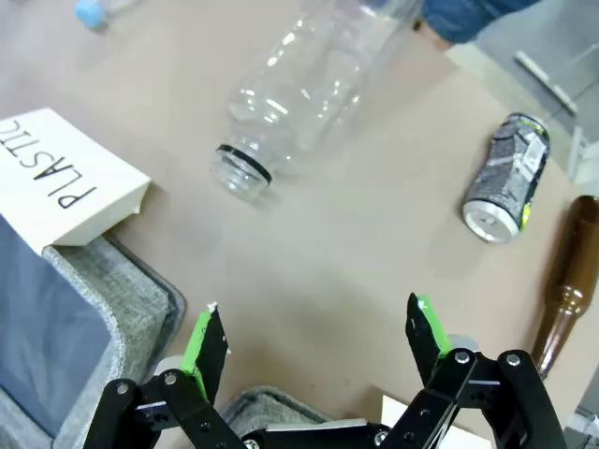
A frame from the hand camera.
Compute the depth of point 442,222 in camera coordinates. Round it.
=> ~10 in
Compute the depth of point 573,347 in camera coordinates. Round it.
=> ~10 in
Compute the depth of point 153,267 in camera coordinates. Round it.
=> ~9 in
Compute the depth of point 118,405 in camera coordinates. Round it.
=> ~3 in
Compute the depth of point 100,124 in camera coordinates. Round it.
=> ~9 in
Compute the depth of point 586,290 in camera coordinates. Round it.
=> ~9 in
